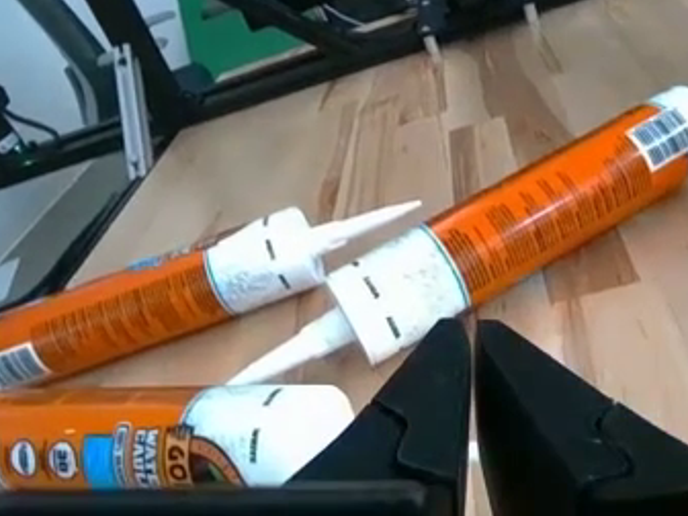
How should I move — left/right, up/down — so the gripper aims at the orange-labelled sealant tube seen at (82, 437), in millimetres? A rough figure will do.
left: 158 millimetres and down: 134 millimetres

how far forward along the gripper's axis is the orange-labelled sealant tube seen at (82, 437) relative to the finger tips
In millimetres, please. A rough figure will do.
148 millimetres

